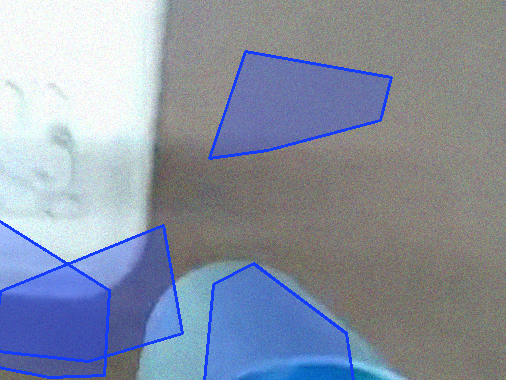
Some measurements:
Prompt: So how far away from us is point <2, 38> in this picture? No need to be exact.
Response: Roughly 272 millimeters from the viewpoint.

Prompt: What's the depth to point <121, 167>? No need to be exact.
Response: Maybe 294 millimeters.

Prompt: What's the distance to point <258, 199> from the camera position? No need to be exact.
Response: Around 312 millimeters.

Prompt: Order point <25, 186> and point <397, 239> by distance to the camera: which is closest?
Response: Point <25, 186>, by the look of it.

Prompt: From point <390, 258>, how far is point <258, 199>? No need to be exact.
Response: That's roughly 77 millimeters.

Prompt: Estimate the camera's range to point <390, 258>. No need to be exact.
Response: 333 millimeters from the camera.

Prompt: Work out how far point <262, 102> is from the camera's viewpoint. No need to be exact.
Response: Its depth is about 302 millimeters.

